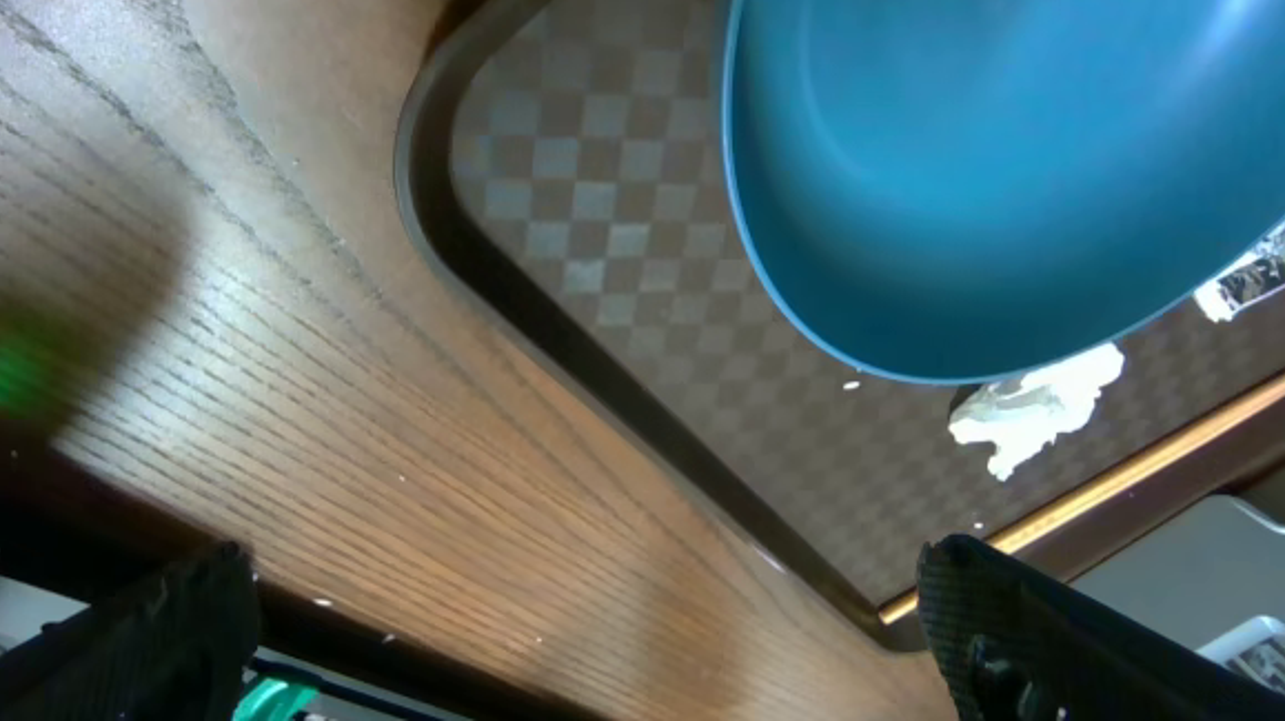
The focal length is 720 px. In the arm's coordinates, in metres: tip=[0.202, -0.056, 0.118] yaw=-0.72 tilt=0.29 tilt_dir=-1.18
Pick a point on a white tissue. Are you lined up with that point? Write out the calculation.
White tissue: pixel (1028, 409)
Going straight down, the gripper lands at: (459, 196)
Error right in the picture ≈ 0.217 m
Error up in the picture ≈ -0.105 m
Picture right, in the arm's axes = (cos(yaw), sin(yaw)) = (cos(-0.72), sin(-0.72)) = (0.752, -0.659)
Picture up, in the arm's axes = (-sin(yaw), cos(yaw)) = (0.659, 0.752)
Move = error right × picture right + error up × picture up = 0.217 × (0.752, -0.659) + (-0.105) × (0.659, 0.752) = (0.094, -0.222) m
New position = tip + move = (0.202, -0.056) + (0.094, -0.222) = (0.296, -0.278) m
Length of the move = √(0.094² + (-0.222)²) = 0.241 m
Lined up (within 0.02 m)? 0.241 ≥ 0.02, so no
